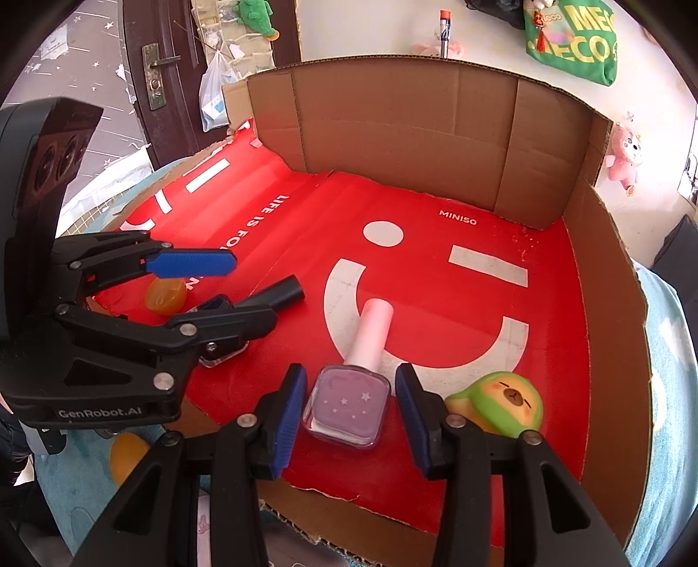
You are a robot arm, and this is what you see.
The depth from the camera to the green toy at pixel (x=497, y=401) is 3 in.
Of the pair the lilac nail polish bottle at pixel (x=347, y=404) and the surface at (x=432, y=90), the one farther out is the surface at (x=432, y=90).
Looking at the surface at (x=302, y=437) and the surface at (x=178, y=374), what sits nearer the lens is the surface at (x=178, y=374).
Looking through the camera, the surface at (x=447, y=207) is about 9 in away.
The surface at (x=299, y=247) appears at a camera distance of 8 in.
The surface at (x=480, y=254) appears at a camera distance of 7 in.
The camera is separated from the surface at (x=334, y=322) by 6 in.
